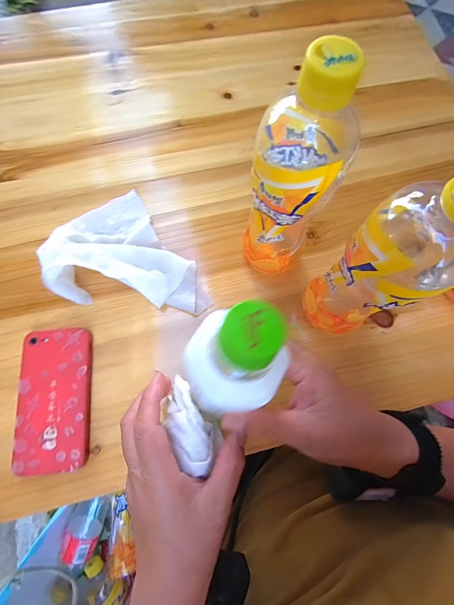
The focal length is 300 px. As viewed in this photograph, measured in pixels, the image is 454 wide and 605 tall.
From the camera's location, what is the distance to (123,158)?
0.393 meters

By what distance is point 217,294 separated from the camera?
347mm

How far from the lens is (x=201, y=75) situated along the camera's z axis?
1.408 ft

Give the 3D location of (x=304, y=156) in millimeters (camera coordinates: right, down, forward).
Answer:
(65, -123, 248)

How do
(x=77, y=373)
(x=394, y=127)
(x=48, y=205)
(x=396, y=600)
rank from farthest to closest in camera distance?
(x=394, y=127)
(x=48, y=205)
(x=77, y=373)
(x=396, y=600)

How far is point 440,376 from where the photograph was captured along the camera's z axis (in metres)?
0.327

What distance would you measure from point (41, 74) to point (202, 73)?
22.8cm

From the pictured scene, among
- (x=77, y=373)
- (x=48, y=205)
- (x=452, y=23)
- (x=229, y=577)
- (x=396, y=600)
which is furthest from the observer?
(x=452, y=23)

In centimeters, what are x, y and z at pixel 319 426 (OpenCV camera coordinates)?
(6.3, 8.5, 20.3)

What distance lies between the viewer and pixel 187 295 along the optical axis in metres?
0.329

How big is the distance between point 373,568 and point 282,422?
0.426 feet

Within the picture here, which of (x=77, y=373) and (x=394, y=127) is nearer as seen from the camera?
(x=77, y=373)

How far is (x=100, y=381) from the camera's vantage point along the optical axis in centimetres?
30.9

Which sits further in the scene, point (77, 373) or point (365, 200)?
point (365, 200)

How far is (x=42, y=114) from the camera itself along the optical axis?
0.405m

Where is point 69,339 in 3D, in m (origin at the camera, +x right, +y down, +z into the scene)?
(-0.166, 0.039, 0.313)

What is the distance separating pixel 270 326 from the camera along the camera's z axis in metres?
0.132

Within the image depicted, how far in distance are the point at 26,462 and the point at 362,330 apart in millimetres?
366

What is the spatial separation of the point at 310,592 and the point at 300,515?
0.063 m

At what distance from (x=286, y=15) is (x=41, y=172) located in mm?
456

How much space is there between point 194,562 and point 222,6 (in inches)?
27.25

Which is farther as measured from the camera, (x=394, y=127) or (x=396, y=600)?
(x=394, y=127)

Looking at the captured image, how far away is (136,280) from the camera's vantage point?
12.19 inches
